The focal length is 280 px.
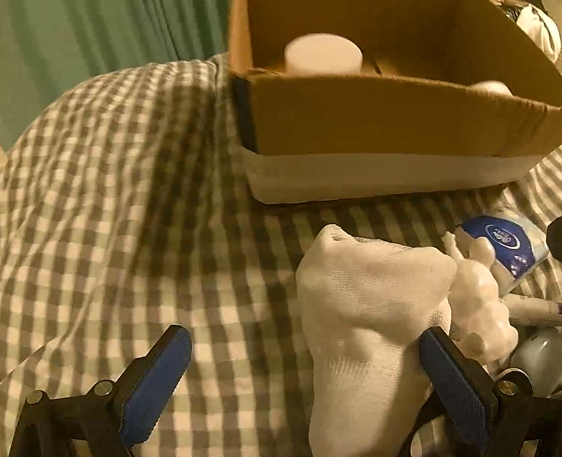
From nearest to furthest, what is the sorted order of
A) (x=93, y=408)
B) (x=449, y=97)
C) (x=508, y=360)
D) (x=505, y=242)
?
(x=93, y=408), (x=449, y=97), (x=508, y=360), (x=505, y=242)

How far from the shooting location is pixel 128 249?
0.151 metres

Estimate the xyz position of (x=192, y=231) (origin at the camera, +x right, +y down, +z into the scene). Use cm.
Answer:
(-6.0, 0.1, 18.5)

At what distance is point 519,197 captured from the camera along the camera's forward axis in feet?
0.588

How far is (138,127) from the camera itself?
0.665 ft

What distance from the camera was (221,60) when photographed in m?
0.318

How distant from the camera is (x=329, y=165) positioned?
0.437ft

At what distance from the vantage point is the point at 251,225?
18.1cm

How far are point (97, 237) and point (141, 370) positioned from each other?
0.122 metres

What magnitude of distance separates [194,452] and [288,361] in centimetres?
7.6

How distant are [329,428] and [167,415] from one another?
88mm

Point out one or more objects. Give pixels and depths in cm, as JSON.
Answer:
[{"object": "blue tissue pack", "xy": [503, 247], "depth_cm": 13.6}, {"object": "white tape roll", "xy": [322, 54], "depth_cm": 10.2}, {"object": "white sock", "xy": [361, 325], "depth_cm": 10.3}, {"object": "white figurine", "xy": [480, 307], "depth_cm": 10.9}, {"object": "cardboard box", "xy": [388, 118], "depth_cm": 10.4}]

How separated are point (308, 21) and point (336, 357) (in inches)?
10.87

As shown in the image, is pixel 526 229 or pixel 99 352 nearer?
pixel 99 352

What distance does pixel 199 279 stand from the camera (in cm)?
16.5

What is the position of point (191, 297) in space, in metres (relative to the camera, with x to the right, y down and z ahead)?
(-0.054, 0.040, 0.159)

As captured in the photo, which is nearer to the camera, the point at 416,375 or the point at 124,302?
the point at 416,375

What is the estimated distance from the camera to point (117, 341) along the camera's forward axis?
13.3cm
